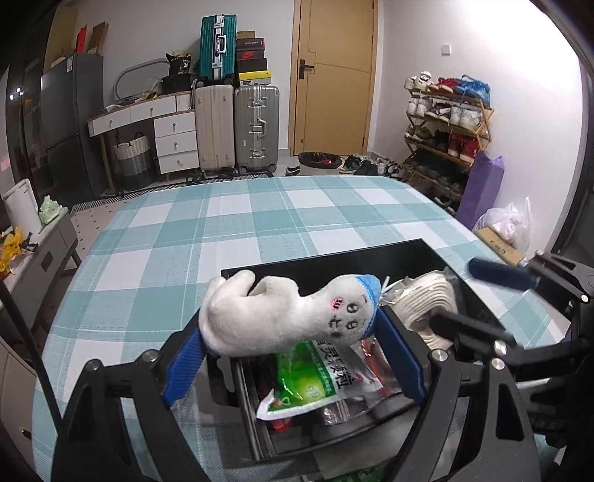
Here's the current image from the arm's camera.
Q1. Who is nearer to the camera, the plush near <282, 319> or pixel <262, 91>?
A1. plush near <282, 319>

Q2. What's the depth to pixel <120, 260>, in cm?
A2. 24.8

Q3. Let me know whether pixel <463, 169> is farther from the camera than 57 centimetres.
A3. yes

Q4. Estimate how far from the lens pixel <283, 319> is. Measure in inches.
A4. 3.8

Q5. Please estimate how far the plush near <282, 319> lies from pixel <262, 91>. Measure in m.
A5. 1.783

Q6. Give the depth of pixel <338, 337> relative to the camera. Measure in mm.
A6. 103

